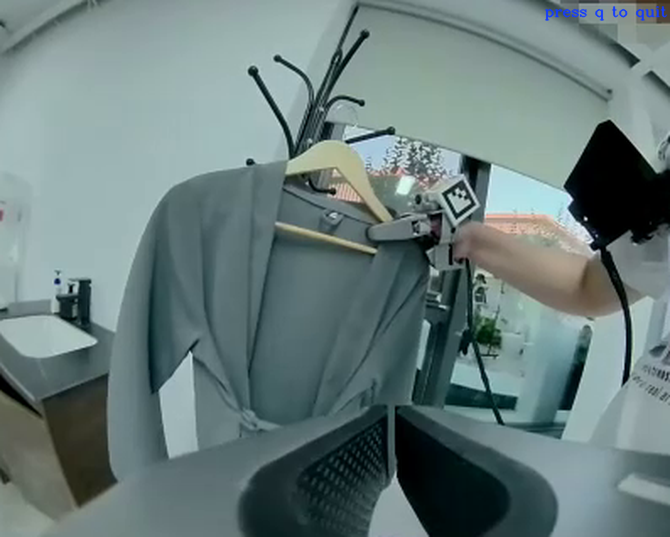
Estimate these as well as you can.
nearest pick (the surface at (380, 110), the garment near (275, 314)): garment near (275, 314)
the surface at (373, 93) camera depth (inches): 37.2
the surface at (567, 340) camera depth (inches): 39.8
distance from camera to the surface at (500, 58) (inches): 34.9
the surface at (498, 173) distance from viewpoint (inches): 37.9
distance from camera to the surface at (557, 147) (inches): 33.5
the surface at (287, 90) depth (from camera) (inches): 34.4
